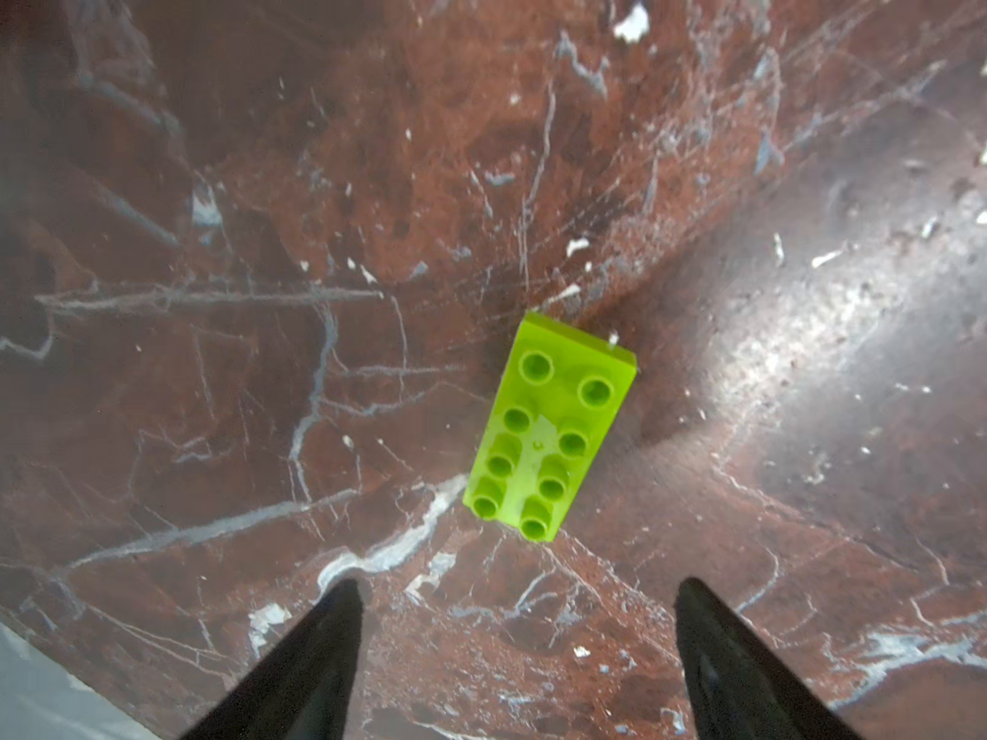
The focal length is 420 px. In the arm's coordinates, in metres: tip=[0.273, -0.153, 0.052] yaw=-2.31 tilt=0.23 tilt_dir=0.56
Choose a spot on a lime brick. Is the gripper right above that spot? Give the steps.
Lime brick: pixel (548, 427)
Spot straight below the gripper: (541, 507)
Offset right in the picture ~ 0.000 m
Offset up in the picture ~ 0.023 m
Picture right, in the arm's axes = (cos(yaw), sin(yaw)) = (cos(-2.31), sin(-2.31)) = (-0.674, -0.739)
Picture up, in the arm's axes = (-sin(yaw), cos(yaw)) = (0.739, -0.674)
Move = offset right * picture right + offset up * picture up = 0.000 * (-0.674, -0.739) + 0.023 * (0.739, -0.674) = (0.017, -0.016) m
Target = tip + move = (0.273, -0.153) + (0.017, -0.016) = (0.290, -0.169) m
Length of the move = sqrt(0.017**2 + (-0.016)**2) = 0.023 m
Lined up (within 0.02 m)? 0.023 >= 0.02, so no
